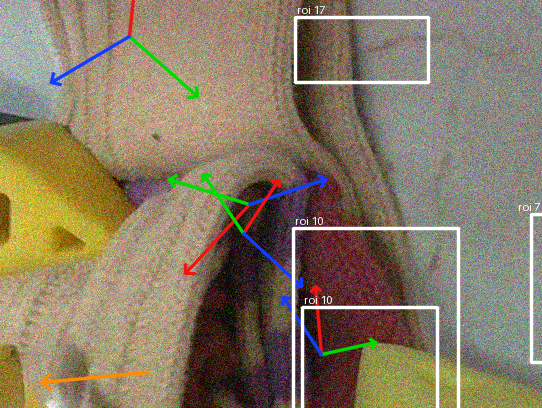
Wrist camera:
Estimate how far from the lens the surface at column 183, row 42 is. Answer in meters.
0.114
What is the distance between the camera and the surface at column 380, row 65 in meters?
0.104
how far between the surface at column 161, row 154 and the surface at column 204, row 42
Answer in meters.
0.022
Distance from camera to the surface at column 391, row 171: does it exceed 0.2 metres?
No.
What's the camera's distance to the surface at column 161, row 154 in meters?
0.121
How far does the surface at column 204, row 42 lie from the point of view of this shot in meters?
0.112
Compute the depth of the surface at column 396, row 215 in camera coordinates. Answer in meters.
0.111
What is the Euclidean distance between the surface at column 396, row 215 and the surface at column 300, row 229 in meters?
0.016
